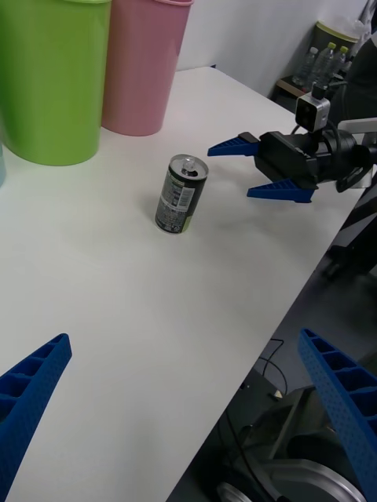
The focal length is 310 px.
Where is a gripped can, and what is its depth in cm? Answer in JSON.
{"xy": [184, 183], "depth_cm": 38.8}
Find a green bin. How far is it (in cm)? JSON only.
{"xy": [53, 68], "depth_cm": 37.5}
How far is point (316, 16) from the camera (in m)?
1.326
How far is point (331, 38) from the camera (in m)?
1.351
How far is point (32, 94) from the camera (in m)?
0.394
